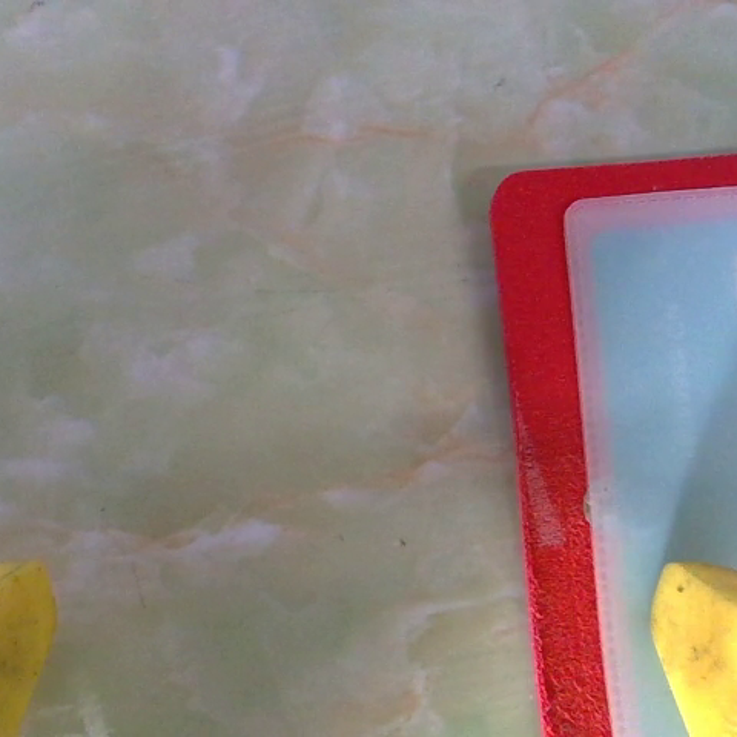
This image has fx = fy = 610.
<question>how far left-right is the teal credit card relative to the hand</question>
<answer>58 mm right</answer>
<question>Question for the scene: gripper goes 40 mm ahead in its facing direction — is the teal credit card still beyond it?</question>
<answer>No</answer>
